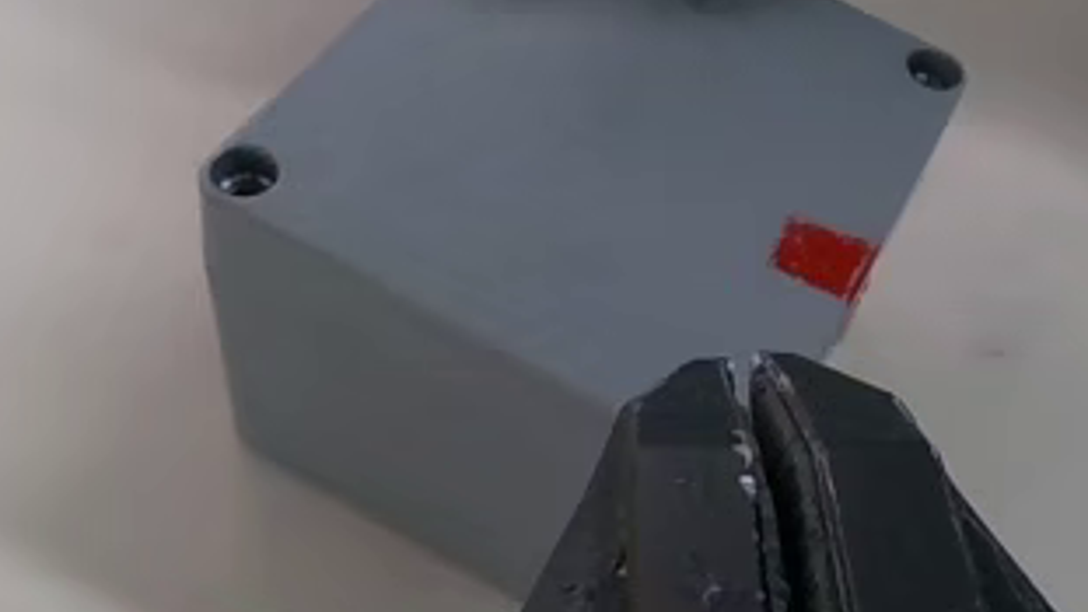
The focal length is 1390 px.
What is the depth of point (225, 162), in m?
0.153
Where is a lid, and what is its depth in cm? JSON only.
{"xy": [617, 124], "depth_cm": 16.5}
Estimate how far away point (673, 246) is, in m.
0.156
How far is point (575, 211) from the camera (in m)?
0.157
